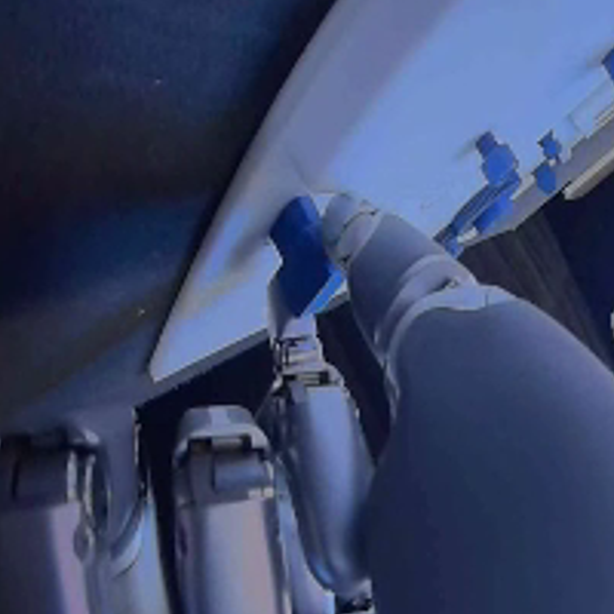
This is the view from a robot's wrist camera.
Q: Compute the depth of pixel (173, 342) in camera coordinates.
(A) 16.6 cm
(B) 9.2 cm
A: A
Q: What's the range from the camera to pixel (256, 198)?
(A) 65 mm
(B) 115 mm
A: B
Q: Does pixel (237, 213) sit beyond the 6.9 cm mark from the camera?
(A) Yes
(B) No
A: A
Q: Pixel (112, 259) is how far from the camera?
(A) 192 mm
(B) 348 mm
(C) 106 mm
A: C
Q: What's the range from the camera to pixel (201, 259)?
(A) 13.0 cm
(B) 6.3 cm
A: A
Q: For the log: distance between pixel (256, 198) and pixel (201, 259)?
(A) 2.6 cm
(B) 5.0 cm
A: A
